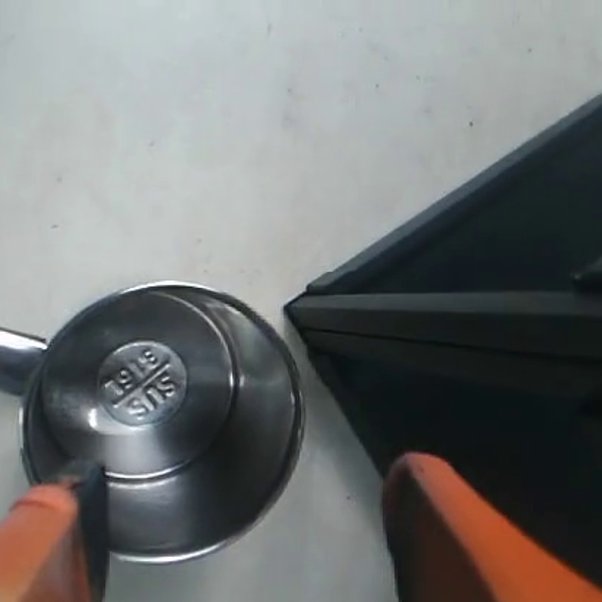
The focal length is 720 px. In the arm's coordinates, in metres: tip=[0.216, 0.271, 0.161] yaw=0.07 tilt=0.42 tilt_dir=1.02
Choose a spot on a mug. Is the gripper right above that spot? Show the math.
Mug: at (162, 415)
Spot straight below the gripper: (146, 390)
Error right in the image ≈ 0.007 m
Error up in the image ≈ -0.010 m
Image right, in the arm's axes = (cos(yaw), sin(yaw)) = (cos(0.07), sin(0.07)) = (0.998, 0.070)
Image up, in the arm's axes = (-sin(yaw), cos(yaw)) = (-0.070, 0.998)
Move = error right * image right + error up * image up = 0.007 * (0.998, 0.070) + (-0.010) * (-0.070, 0.998) = (0.008, -0.009) m
Target = tip + move = (0.216, 0.271) + (0.008, -0.009) = (0.224, 0.262) m
Length of the move = sqrt(0.008^2 + (-0.009)^2) = 0.012 m
Lined up (within 0.02 m)? 0.012 < 0.02, so yes
